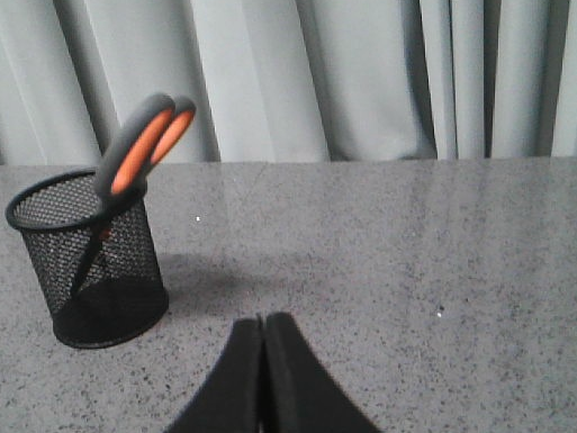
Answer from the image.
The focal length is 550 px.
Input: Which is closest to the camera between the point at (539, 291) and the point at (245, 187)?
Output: the point at (539, 291)
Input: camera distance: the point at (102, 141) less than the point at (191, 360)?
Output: no
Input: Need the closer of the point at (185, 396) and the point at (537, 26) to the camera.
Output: the point at (185, 396)
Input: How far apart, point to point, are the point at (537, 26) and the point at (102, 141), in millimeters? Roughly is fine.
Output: roughly 505 millimetres
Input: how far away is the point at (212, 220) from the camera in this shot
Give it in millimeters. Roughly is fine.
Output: roughly 511 millimetres
